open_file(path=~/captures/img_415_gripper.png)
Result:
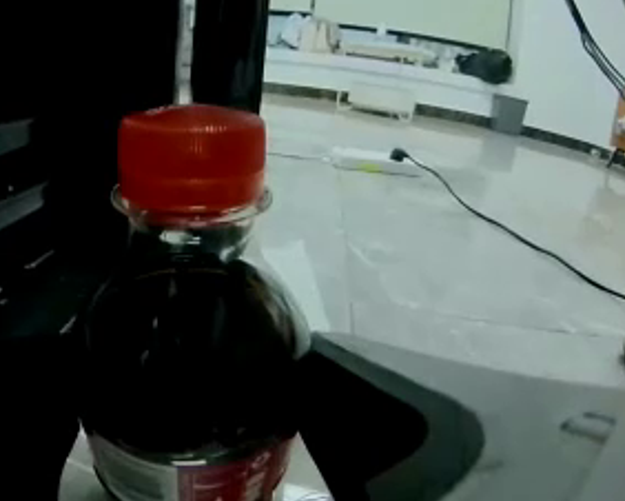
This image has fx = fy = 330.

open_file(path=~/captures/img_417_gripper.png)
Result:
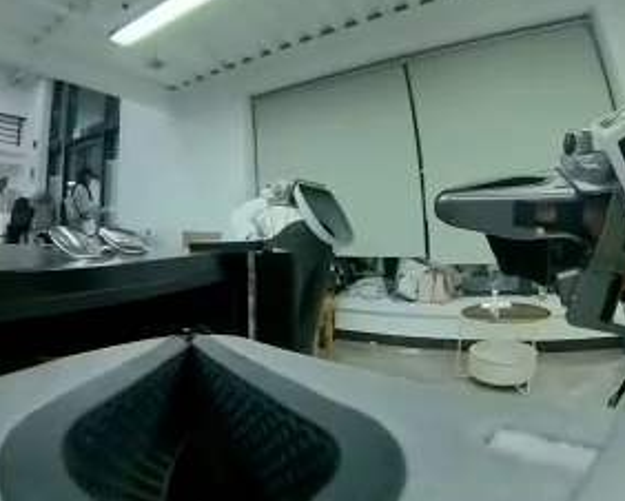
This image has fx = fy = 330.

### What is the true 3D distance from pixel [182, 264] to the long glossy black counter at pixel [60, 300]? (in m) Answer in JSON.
{"value_m": 0.14}

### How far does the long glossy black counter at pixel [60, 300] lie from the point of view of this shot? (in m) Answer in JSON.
{"value_m": 0.20}

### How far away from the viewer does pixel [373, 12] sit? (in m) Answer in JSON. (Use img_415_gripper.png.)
{"value_m": 2.52}

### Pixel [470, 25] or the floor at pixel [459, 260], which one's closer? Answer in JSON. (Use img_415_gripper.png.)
{"value": "floor at pixel [459, 260]"}

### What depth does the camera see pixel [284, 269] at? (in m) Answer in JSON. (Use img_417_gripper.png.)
{"value_m": 0.43}

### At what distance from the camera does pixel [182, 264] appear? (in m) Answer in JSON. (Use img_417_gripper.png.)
{"value_m": 0.33}

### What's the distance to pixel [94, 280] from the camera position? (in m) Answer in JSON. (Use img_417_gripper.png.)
{"value_m": 0.23}

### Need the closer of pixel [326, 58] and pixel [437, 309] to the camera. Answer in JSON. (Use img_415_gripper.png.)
{"value": "pixel [437, 309]"}

